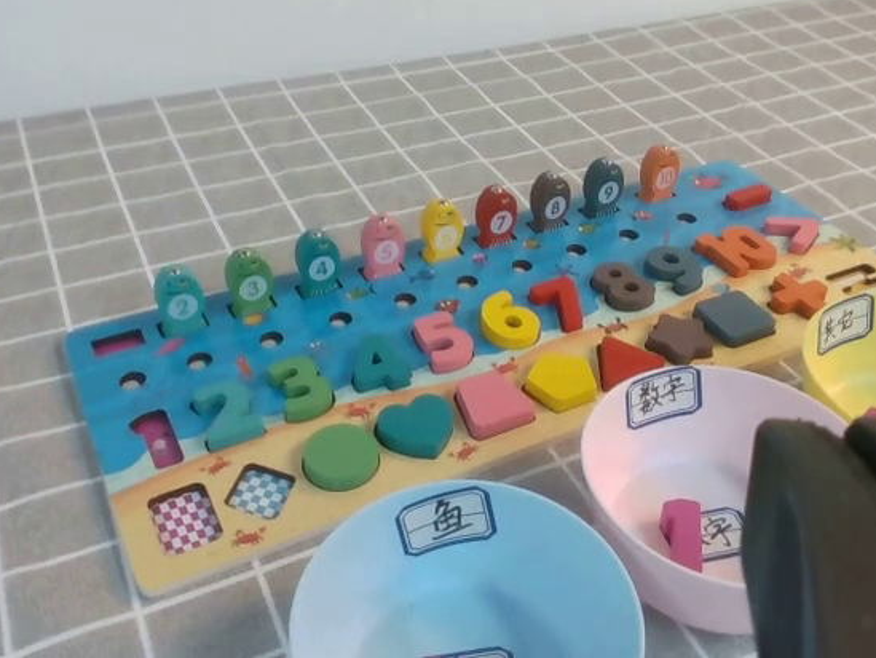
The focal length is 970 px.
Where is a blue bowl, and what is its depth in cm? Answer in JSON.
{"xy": [457, 569], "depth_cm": 38.8}
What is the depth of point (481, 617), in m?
0.379
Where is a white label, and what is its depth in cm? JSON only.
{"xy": [843, 323], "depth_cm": 48.6}
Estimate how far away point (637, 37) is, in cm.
87.4
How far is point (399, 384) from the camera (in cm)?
47.7
